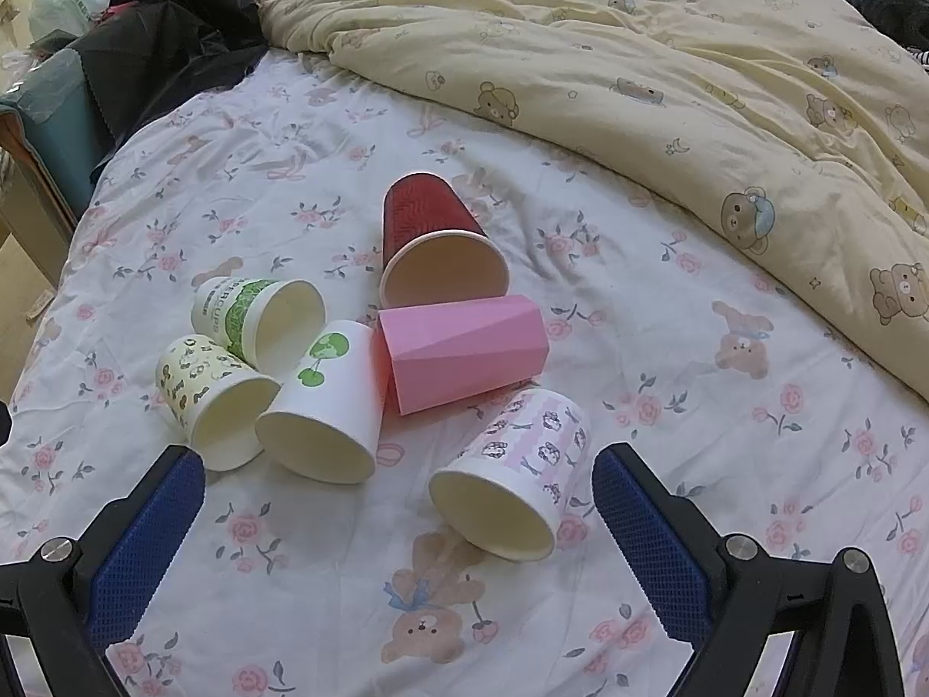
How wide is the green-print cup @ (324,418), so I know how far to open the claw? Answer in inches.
It's about 2.3 inches across.
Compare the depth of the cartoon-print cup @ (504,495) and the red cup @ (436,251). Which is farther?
I think the red cup.
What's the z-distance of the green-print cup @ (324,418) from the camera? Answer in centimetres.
It's about 23.2 centimetres away.
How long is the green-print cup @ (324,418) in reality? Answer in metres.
around 0.096 metres
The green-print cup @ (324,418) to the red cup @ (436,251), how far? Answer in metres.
It comes to 0.127 metres.
